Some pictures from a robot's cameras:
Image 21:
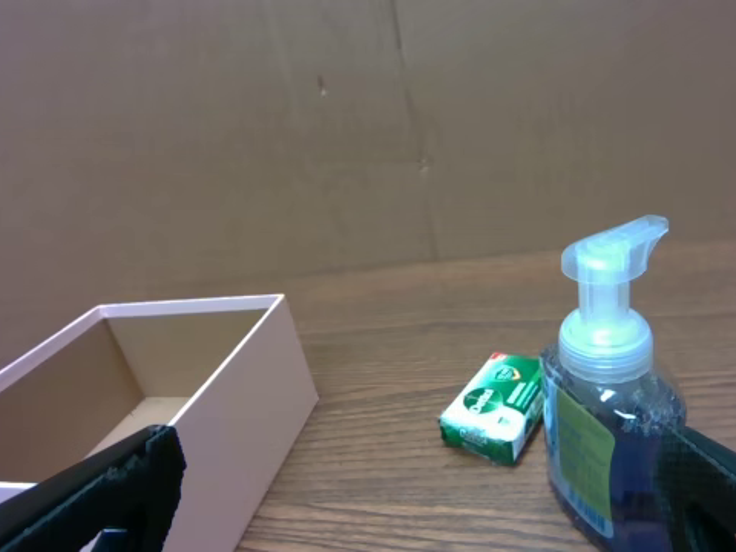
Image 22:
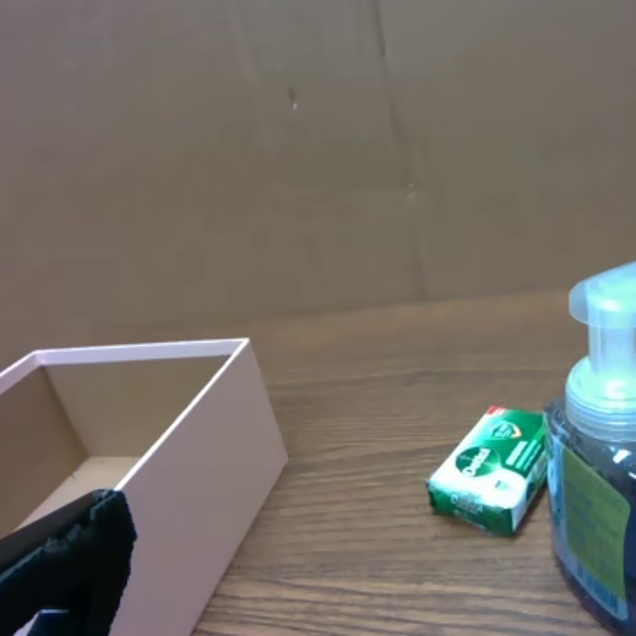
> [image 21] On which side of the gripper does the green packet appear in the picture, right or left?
Right
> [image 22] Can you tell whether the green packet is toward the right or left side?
Right
